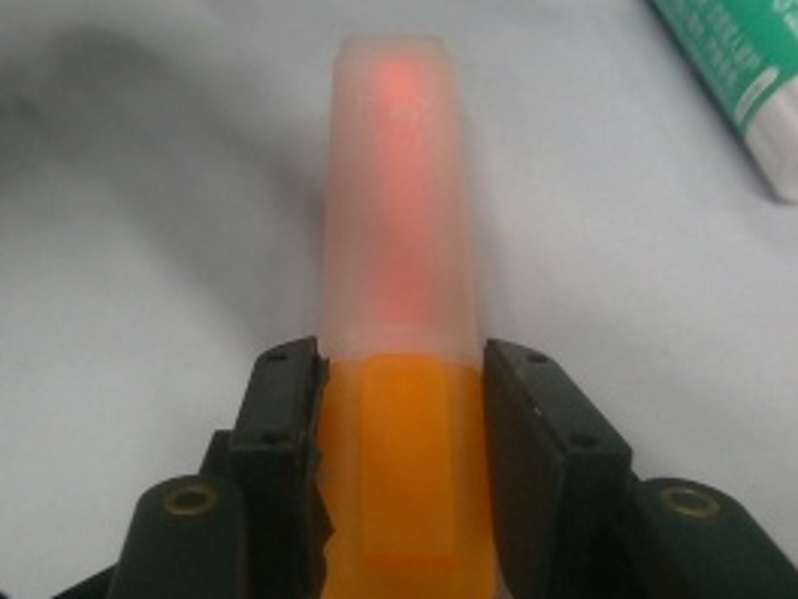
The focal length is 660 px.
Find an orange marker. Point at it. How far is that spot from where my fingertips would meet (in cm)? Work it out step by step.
Where the fingertips would meet: at (386, 400), depth: about 11.2 cm
Orange marker: at (400, 428), depth: about 8.1 cm
Forward = object depth - fingertip depth = 8.1 - 11.2 = -3.1 cm
Right of the fingertips: about -0.1 cm
Down from the fingertips: about 0.2 cm
Straight-line distance = sqrt(forward^2 + right^2 + down^2) = sqrt((-3.1)^2 + (-0.1)^2 + 0.2^2) = 3.1 cm
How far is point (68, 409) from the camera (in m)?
0.14
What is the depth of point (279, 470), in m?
0.07
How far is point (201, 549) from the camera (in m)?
0.06
